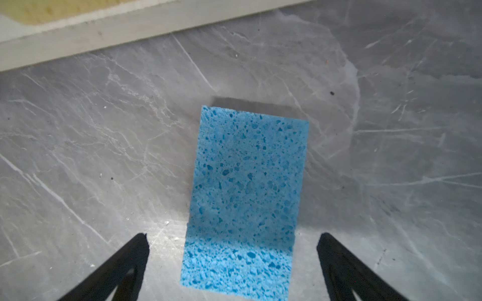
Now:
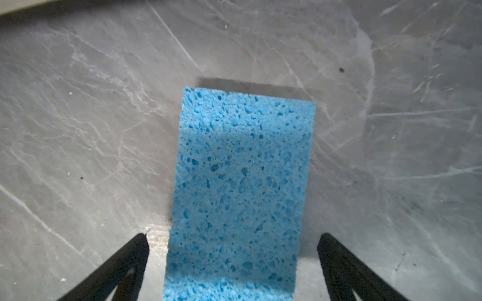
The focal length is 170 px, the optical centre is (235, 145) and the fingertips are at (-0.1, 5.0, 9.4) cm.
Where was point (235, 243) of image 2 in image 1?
[241, 235]
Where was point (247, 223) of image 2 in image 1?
[252, 219]
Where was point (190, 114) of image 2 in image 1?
[207, 128]
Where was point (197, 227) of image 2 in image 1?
[210, 221]
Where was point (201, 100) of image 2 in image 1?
[216, 117]
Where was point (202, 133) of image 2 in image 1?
[216, 144]
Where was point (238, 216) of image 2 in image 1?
[244, 213]
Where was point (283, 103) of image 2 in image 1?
[283, 121]
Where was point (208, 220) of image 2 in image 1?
[219, 216]
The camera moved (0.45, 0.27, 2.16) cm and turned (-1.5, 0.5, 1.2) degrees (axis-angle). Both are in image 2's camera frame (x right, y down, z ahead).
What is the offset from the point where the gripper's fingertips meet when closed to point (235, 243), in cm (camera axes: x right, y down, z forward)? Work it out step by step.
Same point in image 1: (241, 235)
Lens distortion: small
Without the rotation = (241, 235) rotated by (1.5, -0.5, -1.2) degrees = (241, 229)
Shift in y = 229 - 243 = -14 px
Pixels from centre = 229 - 145 = 84 px
Depth = (focal length · move down - pixels from centre · move ahead) / shift = (170 · 0.27 - 84 · 2.16) / (-14) = (45.9 - 181.44) / (-14) = -135.54 / (-14) = 9.7 cm
Right of the camera ≈ 0.0 cm
Down from the camera ≈ 5.2 cm
Offset = (right, down, depth) - fingertips = (0.0, 5.2, 9.7) - (-0.1, 5.0, 9.4) = (0.1, 0.2, 0.3) cm
Would the fingertips close on that exact spot? yes
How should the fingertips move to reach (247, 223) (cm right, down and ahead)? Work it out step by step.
Same point in image 1: (252, 219)
Lens distortion: small
Without the rotation = (252, 219) rotated by (1.5, -0.5, -1.2) degrees = (252, 213)
Shift in y = 213 - 223 = -10 px
Pixels from centre = 213 - 145 = 68 px
Depth = (focal length · move down - pixels from centre · move ahead) / shift = (170 · 0.27 - 68 · 2.16) / (-10) = (45.9 - 146.88) / (-10) = -100.98 / (-10) = 10.1 cm
Right of the camera ≈ 0.7 cm
Down from the camera ≈ 4.4 cm
Offset = (right, down, depth) - fingertips = (0.7, 4.4, 10.1) - (-0.1, 5.0, 9.4) = (0.8, -0.6, 0.7) cm
Would the fingertips close on that exact spot? maybe
